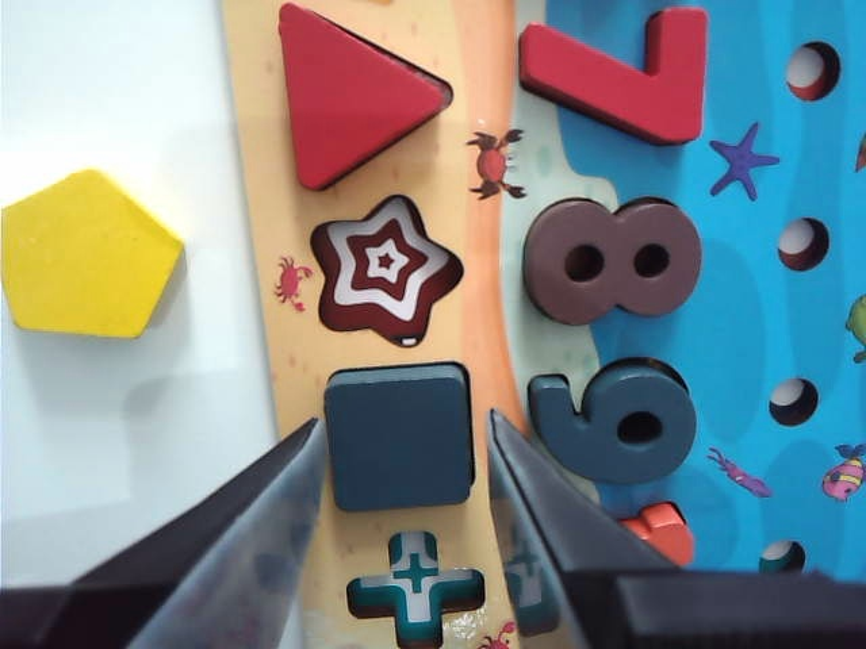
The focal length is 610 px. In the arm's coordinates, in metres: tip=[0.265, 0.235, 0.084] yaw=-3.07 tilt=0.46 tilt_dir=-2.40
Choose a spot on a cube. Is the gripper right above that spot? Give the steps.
Cube: at (399, 436)
Where the gripper would land: (404, 431)
Gap right in the picture: about -0.001 m
Gap up in the picture: about -0.001 m
Picture right, in the arm's axes = (cos(yaw), sin(yaw)) = (cos(-3.07), sin(-3.07)) = (-0.997, -0.072)
Picture up, in the arm's axes = (-sin(yaw), cos(yaw)) = (0.072, -0.997)
Move = gap right * picture right + gap up * picture up = -0.001 * (-0.997, -0.072) + (-0.001) * (0.072, -0.997) = (0.001, 0.001) m
New position = tip + move = (0.265, 0.235) + (0.001, 0.001) = (0.266, 0.236) m
Length of the move = sqrt(0.001^2 + 0.001^2) = 0.001 m
Lined up (within 0.02 m)? 0.001 < 0.02, so yes
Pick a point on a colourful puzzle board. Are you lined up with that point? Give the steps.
Colourful puzzle board: at (264, 164)
Where the gripper would land: (404, 431)
Gap right in the picture: about -0.030 m
Gap up in the picture: about 0.056 m
Picture right, in the arm's axes = (cos(yaw), sin(yaw)) = (cos(-3.07), sin(-3.07)) = (-0.997, -0.072)
Picture up, in the arm's axes = (-sin(yaw), cos(yaw)) = (0.072, -0.997)
Move = gap right * picture right + gap up * picture up = -0.030 * (-0.997, -0.072) + 0.056 * (0.072, -0.997) = (0.034, -0.054) m
New position = tip + move = (0.265, 0.235) + (0.034, -0.054) = (0.299, 0.181) m
Length of the move = sqrt(0.034^2 + (-0.054)^2) = 0.064 m
Lined up (within 0.02 m)? 0.064 >= 0.02, so no
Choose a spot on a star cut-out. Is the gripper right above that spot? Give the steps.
Star cut-out: at (386, 262)
Where the gripper would land: (404, 431)
Gap right in the picture: about -0.002 m
Gap up in the picture: about 0.036 m
Picture right, in the arm's axes = (cos(yaw), sin(yaw)) = (cos(-3.07), sin(-3.07)) = (-0.997, -0.072)
Picture up, in the arm's axes = (-sin(yaw), cos(yaw)) = (0.072, -0.997)
Move = gap right * picture right + gap up * picture up = -0.002 * (-0.997, -0.072) + 0.036 * (0.072, -0.997) = (0.005, -0.036) m
New position = tip + move = (0.265, 0.235) + (0.005, -0.036) = (0.270, 0.199) m
Length of the move = sqrt(0.005^2 + (-0.036)^2) = 0.036 m
Lined up (within 0.02 m)? 0.036 >= 0.02, so no
